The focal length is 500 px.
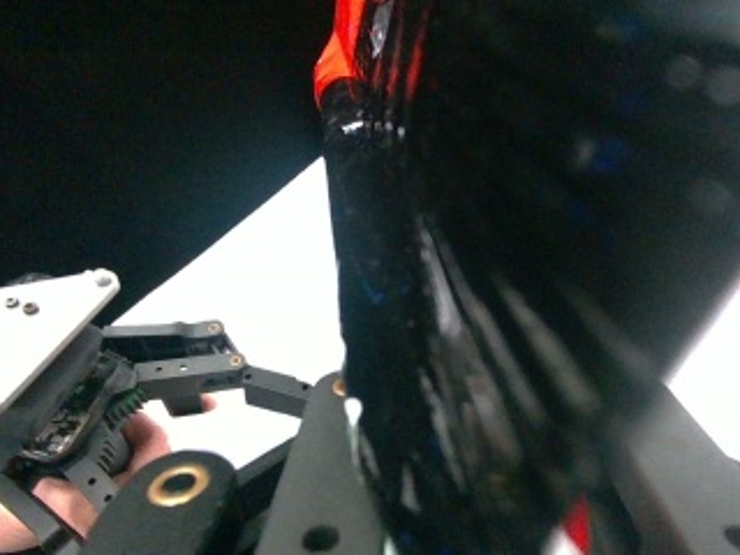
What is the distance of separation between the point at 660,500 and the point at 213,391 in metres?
0.22

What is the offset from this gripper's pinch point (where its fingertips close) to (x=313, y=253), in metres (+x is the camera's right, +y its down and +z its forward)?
(-0.067, -0.027, 0.330)

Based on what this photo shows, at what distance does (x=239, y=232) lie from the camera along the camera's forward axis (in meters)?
0.53

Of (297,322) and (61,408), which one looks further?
(297,322)

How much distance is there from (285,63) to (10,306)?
35.97 inches

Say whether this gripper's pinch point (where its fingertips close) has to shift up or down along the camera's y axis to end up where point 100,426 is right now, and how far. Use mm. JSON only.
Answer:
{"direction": "down", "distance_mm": 57}

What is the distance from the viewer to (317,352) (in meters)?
0.35

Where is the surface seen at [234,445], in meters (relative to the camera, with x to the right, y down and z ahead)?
(-0.085, 0.107, 0.330)

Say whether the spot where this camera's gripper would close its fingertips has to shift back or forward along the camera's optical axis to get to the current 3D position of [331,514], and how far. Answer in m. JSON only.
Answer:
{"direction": "back", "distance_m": 0.058}

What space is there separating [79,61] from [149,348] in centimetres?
83.0

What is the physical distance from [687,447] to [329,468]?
1.70 inches

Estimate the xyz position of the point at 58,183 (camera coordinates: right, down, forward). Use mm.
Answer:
(-543, -165, 931)

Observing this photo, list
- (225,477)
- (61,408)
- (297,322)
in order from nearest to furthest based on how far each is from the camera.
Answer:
(225,477) → (61,408) → (297,322)

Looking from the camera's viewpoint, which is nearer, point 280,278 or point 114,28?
point 280,278

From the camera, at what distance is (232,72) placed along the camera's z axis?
0.97 meters

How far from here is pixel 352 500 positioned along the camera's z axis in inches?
2.16

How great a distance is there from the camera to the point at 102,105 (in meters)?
0.91

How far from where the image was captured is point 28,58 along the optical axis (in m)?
0.85

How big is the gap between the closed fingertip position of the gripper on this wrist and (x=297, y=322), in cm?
28.3

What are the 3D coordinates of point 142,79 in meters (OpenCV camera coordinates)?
(-0.399, -0.349, 0.922)

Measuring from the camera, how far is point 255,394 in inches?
9.51

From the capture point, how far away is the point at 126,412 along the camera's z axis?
0.756ft

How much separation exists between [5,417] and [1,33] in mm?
877

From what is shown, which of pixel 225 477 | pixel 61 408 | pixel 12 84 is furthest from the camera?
pixel 12 84

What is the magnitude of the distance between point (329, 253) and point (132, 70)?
69.9 centimetres

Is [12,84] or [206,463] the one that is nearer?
[206,463]

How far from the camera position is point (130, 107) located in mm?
933
